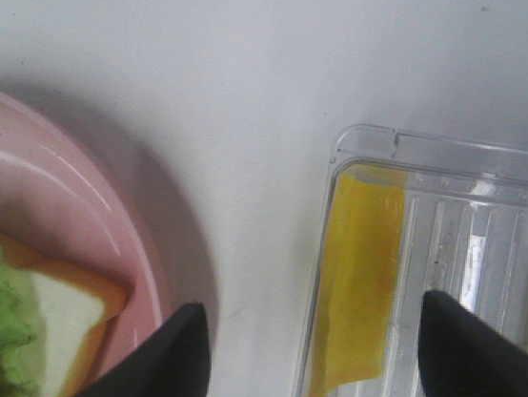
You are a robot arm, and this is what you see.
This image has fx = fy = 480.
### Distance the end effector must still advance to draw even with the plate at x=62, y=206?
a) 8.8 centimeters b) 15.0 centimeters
a) 8.8 centimeters

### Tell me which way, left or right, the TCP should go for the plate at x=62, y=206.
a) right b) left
b) left

